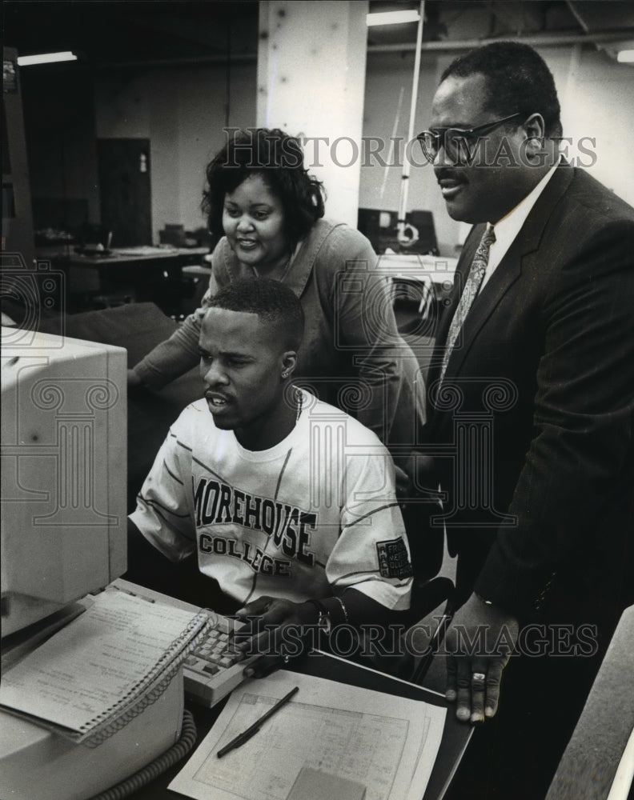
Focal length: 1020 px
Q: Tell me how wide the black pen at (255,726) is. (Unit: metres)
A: Somewhere near 0.01 metres.
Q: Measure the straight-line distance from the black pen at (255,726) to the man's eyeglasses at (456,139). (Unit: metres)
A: It's about 0.85 metres.
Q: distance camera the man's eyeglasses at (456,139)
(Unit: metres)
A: 1.41 metres or so.
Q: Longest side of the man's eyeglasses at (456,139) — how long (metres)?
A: Around 0.14 metres, longest side.
